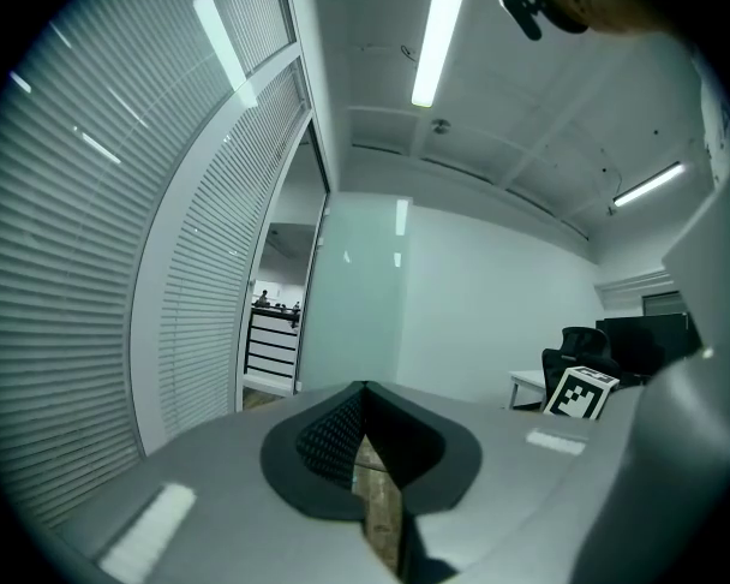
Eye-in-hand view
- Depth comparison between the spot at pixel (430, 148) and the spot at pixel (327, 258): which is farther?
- The spot at pixel (430, 148).
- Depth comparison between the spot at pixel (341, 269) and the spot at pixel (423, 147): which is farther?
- The spot at pixel (423, 147).
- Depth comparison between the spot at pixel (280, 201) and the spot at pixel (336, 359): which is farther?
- The spot at pixel (280, 201).
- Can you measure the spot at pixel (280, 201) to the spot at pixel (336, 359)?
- 2.15 m.
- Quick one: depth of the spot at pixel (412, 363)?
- 1.80 m.
